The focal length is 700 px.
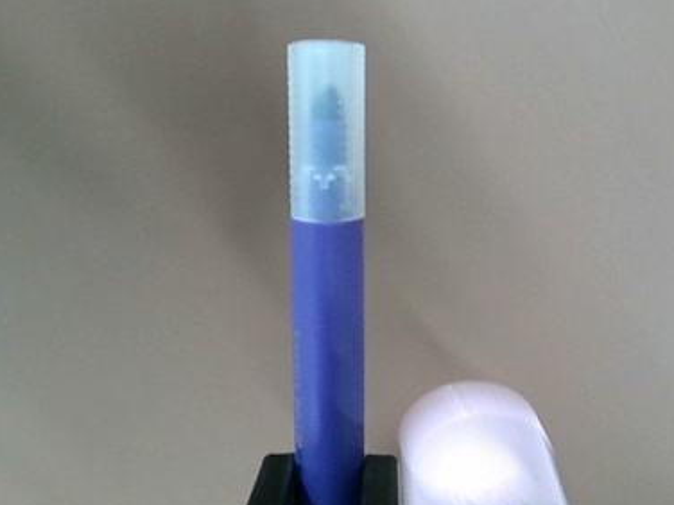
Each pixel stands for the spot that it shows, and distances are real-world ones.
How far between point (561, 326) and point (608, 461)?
101 mm

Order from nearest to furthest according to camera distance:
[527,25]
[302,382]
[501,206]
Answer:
1. [302,382]
2. [527,25]
3. [501,206]

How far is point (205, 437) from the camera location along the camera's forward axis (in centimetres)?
40.2

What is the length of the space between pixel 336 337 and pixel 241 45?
0.192m

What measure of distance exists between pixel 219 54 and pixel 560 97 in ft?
0.491

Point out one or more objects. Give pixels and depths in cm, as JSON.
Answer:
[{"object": "purple pen", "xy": [327, 316], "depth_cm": 14.1}]

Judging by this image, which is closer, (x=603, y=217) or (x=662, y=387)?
(x=603, y=217)

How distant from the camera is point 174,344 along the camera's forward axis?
37.2 cm

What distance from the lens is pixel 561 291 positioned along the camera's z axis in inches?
13.63

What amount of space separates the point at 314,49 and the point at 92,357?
0.292 metres

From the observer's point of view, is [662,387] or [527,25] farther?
[662,387]

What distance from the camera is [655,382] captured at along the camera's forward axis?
370mm

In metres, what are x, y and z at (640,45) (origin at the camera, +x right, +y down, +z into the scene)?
(0.130, -0.089, 0.288)

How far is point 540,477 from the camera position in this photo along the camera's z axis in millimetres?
349

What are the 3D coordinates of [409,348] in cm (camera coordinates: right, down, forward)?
(3.9, 5.0, 36.7)

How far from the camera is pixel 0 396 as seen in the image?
1.293ft

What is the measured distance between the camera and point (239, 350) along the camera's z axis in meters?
0.372

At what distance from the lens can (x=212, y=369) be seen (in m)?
0.379
